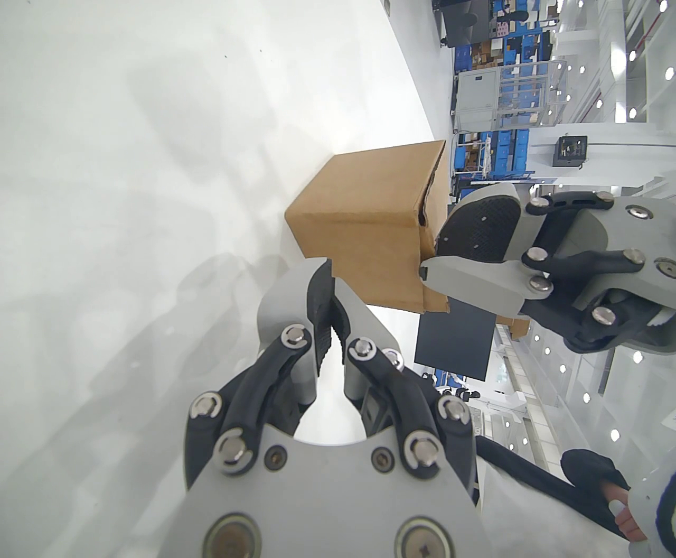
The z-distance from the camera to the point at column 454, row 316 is 110.1 centimetres.
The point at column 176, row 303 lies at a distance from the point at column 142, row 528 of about 9.7 centimetres.
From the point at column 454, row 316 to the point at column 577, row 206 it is 108.0 centimetres.
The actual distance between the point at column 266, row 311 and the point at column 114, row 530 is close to 10.5 centimetres.
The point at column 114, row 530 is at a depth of 8.6 centimetres.
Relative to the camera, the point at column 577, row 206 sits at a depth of 12.5 centimetres.
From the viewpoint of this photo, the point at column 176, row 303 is 10.4 centimetres away.
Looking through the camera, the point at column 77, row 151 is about 7.0 centimetres away.
